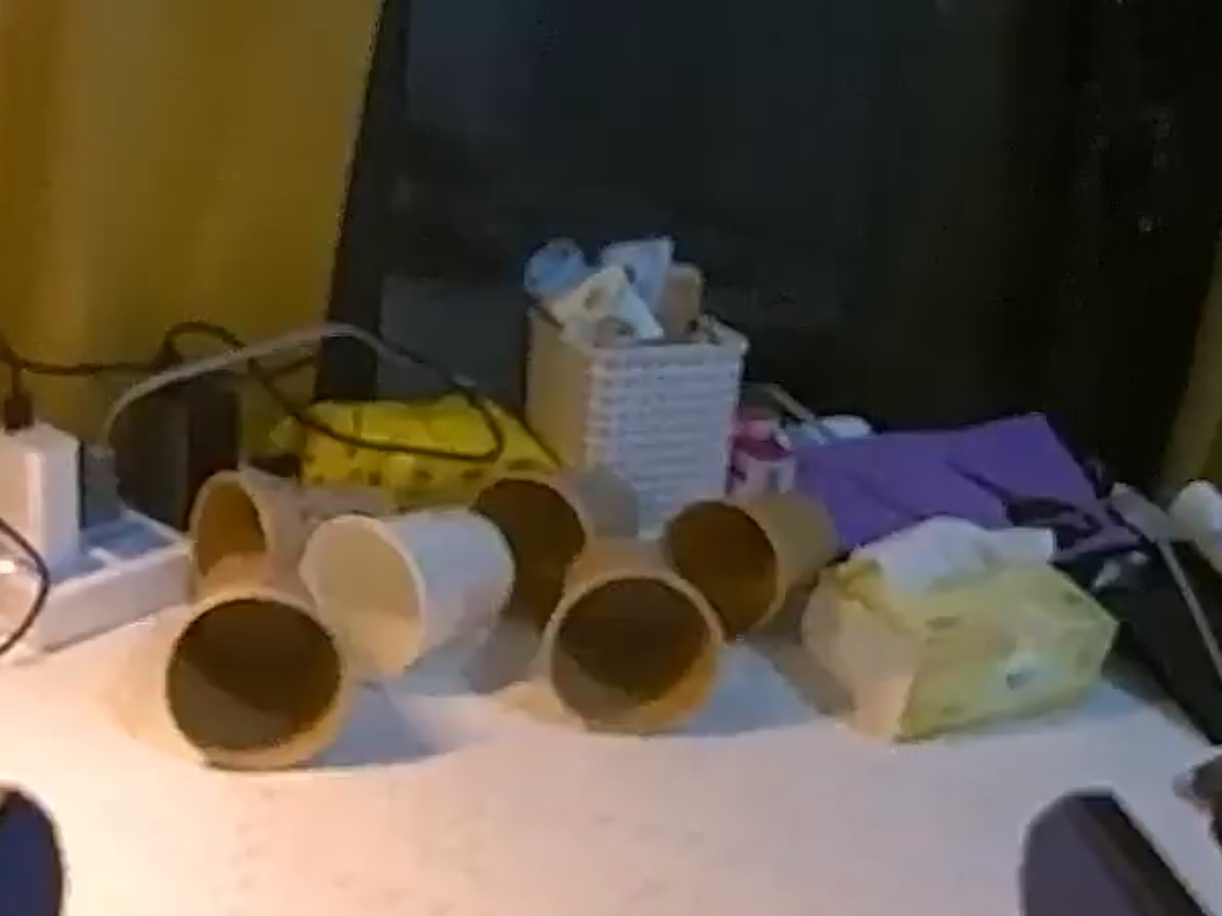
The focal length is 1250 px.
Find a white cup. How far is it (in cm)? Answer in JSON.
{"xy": [406, 584], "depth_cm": 51.3}
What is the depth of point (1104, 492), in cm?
72.0
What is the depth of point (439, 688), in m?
0.53
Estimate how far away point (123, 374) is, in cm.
58.5
